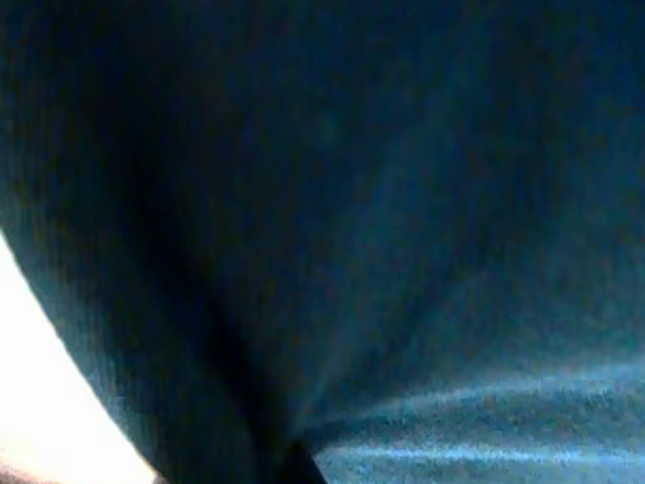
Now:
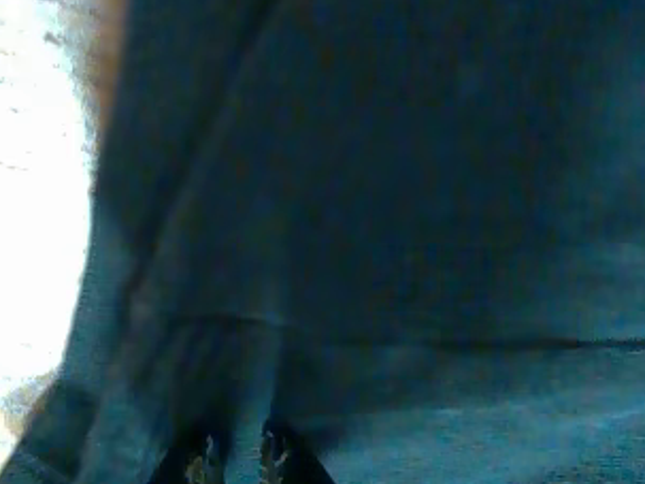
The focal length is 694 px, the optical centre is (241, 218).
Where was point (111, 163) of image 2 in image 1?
moved
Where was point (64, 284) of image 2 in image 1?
out of view
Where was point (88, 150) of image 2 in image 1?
out of view
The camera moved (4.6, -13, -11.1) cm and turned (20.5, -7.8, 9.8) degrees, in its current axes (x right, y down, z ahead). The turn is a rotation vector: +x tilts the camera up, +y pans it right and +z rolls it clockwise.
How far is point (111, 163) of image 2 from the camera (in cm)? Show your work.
Same point in image 1: it moved, so can't triangulate
Depth by eye ≈ 9.2 cm
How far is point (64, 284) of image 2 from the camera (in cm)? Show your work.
Same point in image 1: out of view, so can't triangulate
Depth by eye ≈ 10.1 cm
